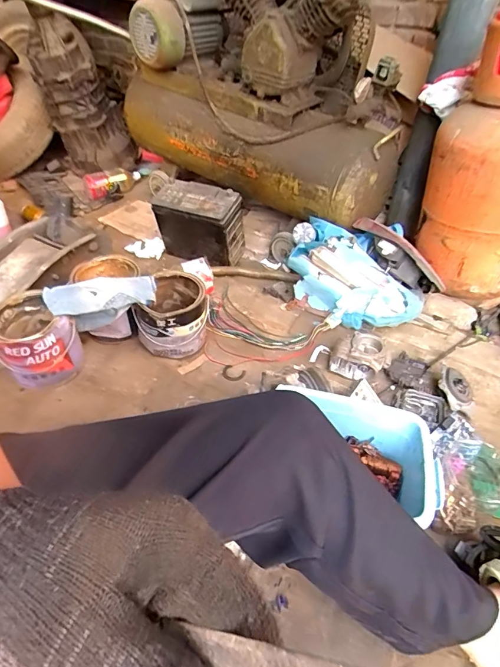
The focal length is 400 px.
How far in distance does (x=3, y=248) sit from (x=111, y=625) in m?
1.174

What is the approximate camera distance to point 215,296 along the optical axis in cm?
112.9

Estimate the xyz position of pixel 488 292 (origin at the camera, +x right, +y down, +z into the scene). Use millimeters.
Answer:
(593, -102, 999)

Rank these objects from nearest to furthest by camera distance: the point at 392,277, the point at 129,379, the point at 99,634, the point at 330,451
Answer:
the point at 99,634, the point at 330,451, the point at 129,379, the point at 392,277

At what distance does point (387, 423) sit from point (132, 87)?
1.423 metres

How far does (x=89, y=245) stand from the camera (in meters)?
1.100

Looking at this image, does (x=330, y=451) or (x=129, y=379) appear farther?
(x=129, y=379)

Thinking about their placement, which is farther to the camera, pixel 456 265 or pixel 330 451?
pixel 456 265

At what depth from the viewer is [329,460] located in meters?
0.392

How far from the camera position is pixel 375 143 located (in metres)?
1.061

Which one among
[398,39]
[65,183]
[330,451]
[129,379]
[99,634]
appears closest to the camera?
[99,634]

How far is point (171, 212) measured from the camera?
1.156 m

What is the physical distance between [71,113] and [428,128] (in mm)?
1281

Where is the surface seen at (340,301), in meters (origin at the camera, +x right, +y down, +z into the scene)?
(0.227, -0.079, 1.010)

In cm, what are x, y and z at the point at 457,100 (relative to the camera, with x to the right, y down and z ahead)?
(48.2, -53.9, 93.2)

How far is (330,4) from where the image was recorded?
97.7 centimetres

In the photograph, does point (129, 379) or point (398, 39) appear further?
point (398, 39)

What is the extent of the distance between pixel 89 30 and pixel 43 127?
0.718m

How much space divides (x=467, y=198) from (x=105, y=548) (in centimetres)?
99.4

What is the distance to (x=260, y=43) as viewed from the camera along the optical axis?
111.5 cm

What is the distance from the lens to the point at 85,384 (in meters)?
0.912

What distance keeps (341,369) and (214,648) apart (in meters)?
0.816

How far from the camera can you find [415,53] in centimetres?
115.3
